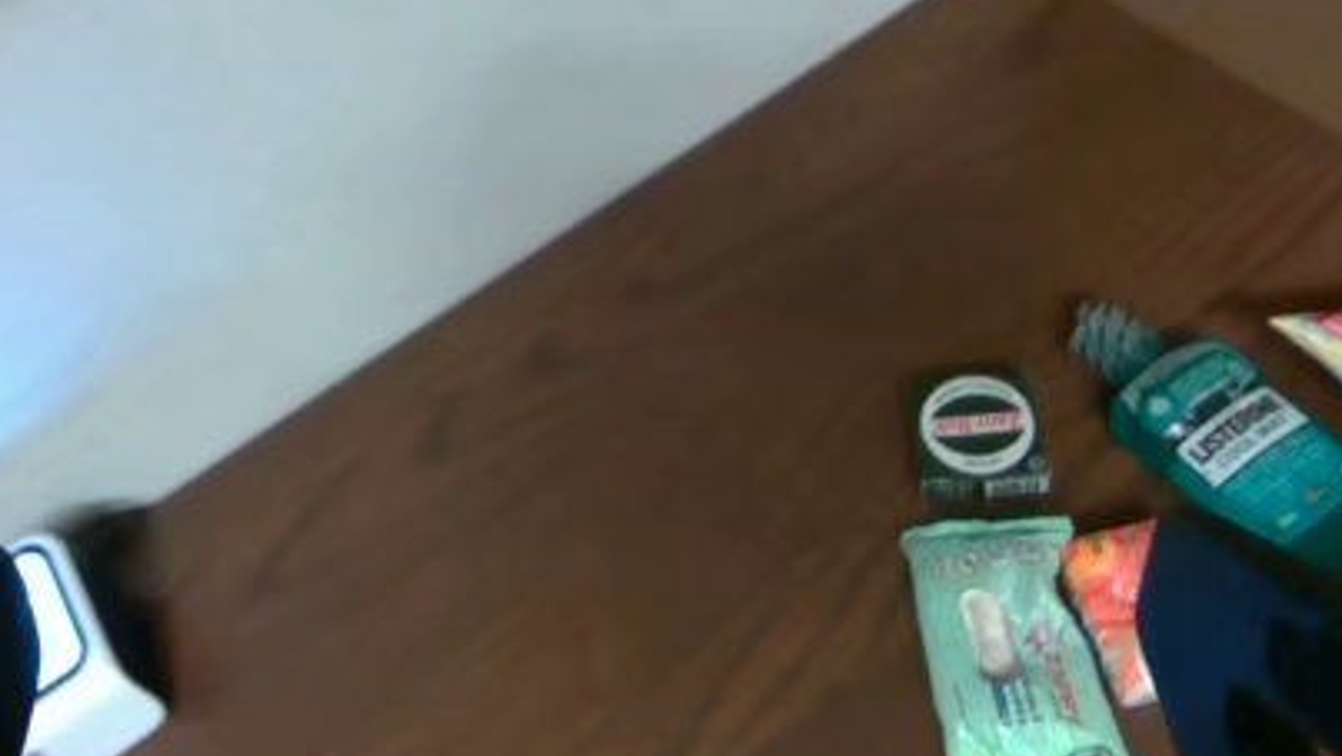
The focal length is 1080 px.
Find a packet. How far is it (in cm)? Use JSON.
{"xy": [1020, 697], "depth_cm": 48.7}
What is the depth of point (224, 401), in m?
0.716
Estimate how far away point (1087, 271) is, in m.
0.632
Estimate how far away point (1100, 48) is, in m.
0.725
